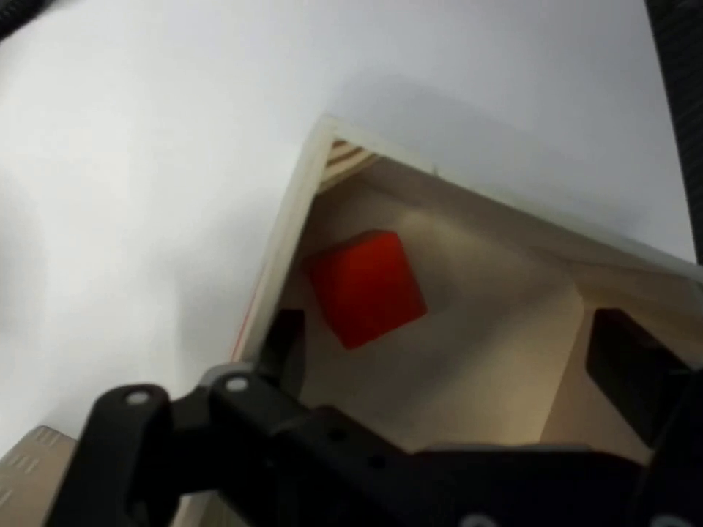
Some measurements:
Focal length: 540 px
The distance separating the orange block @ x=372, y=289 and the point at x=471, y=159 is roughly 7cm.
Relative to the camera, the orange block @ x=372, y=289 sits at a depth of 18cm.
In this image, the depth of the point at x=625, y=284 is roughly 19cm.
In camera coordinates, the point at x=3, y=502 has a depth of 14cm.
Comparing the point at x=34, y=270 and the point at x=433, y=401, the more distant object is the point at x=433, y=401.
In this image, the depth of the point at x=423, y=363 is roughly 21cm.
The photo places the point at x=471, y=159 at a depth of 20cm.
